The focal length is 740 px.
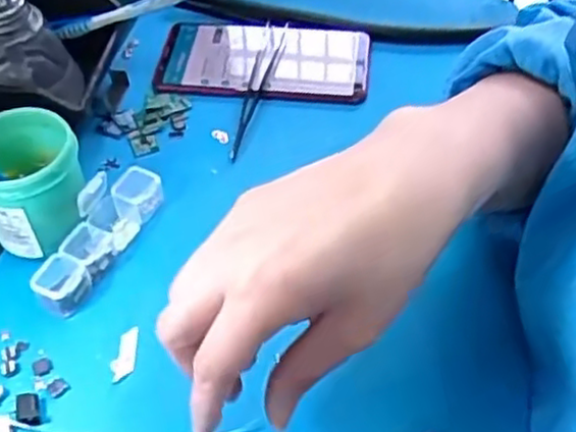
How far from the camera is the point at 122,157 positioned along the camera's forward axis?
47.7cm

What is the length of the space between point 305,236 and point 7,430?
19.3 cm

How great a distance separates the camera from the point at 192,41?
54.8 centimetres

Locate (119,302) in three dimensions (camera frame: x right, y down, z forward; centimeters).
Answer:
(-9.3, 4.8, 40.6)

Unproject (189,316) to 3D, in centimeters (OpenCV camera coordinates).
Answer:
(-3.9, 3.9, 28.8)

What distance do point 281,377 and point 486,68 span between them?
7.35 inches

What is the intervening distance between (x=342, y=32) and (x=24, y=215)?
0.908 ft

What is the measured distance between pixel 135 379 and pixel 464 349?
0.165 metres

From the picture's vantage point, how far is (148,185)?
1.427 feet

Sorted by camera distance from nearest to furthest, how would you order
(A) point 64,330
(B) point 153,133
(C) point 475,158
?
(C) point 475,158, (A) point 64,330, (B) point 153,133

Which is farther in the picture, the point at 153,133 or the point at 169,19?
the point at 169,19

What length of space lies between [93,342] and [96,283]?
3.6 centimetres

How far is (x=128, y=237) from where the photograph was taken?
0.436 metres

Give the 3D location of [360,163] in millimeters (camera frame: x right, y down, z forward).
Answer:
(28, -21, 291)

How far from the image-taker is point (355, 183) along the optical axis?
281 mm

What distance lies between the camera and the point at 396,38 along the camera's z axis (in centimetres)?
54.8

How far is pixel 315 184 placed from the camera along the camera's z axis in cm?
29.4

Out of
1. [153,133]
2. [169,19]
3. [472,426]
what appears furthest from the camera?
[169,19]

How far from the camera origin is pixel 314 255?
26.4 centimetres

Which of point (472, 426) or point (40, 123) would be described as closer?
point (472, 426)

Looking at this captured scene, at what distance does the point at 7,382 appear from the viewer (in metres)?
0.373

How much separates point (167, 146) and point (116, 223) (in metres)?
0.070
